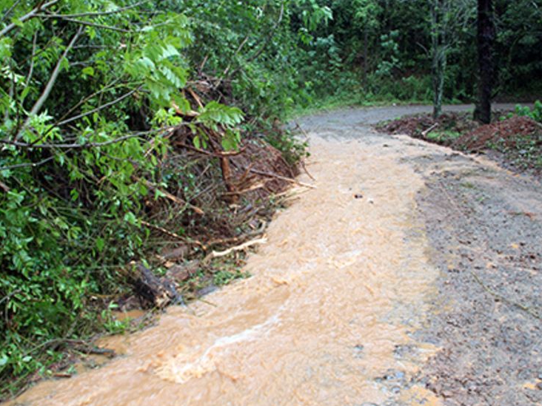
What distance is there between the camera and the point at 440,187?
6.98m

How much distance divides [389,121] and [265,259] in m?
10.2

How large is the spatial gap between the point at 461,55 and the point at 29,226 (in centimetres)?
2161

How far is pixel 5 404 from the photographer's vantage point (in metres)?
3.12

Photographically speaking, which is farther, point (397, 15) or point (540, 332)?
point (397, 15)

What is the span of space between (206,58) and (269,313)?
12.8 ft

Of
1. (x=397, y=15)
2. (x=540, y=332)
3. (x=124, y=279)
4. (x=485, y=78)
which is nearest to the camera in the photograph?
(x=540, y=332)

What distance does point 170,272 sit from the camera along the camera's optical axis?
472cm

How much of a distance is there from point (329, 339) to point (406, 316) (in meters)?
0.69

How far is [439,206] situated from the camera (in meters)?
6.24

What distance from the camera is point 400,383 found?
120 inches

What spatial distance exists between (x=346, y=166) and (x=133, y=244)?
4974 mm

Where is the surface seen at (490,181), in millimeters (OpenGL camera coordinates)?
(3336, 325, -7108)

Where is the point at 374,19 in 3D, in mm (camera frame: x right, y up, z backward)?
(4789, 8489, -21993)

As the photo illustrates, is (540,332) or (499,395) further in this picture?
(540,332)

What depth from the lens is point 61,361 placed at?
3.53m

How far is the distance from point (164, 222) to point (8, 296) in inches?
73.4

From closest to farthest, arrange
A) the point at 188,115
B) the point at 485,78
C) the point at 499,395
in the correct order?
the point at 499,395 → the point at 188,115 → the point at 485,78

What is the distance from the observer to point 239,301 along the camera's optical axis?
438 cm

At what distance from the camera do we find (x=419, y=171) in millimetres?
7913

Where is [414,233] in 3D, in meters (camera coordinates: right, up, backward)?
(1.69, -0.36, -5.51)

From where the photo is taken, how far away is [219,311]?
419cm

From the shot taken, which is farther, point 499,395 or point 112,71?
point 112,71
